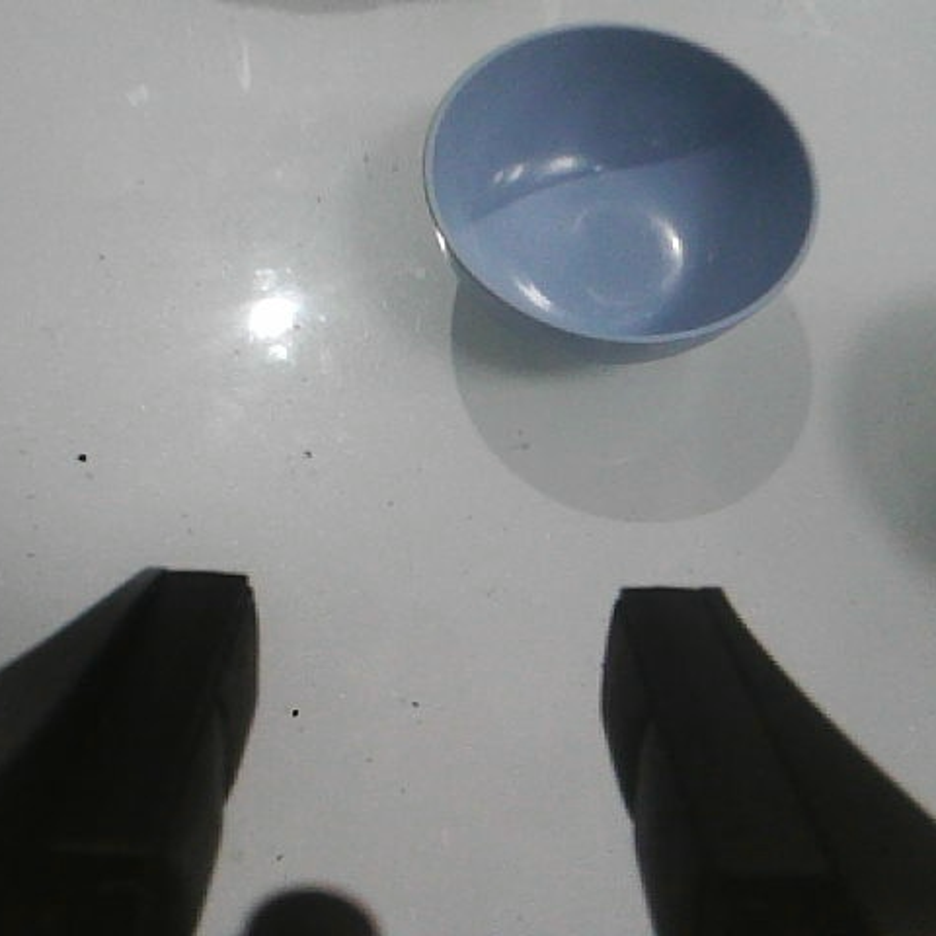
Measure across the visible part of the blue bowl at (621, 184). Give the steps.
Real size ≈ 13.3 cm
Edge pixels: (434, 122), (804, 245)
Size in pixels = √((804 − 434)² + (245 − 122)²) = 390 px
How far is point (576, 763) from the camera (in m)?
0.302
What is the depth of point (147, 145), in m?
0.394
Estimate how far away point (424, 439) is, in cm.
34.5
